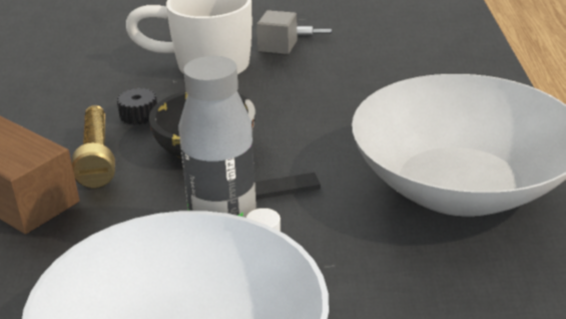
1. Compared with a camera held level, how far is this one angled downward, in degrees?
33
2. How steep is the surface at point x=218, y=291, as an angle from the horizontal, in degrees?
28
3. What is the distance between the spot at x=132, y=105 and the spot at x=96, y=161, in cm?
9
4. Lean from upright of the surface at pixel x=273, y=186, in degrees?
89
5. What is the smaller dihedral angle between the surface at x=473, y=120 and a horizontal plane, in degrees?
46
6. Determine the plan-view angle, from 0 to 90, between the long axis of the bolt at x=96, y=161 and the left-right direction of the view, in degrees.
80
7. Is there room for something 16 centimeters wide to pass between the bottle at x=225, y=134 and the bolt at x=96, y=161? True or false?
False.
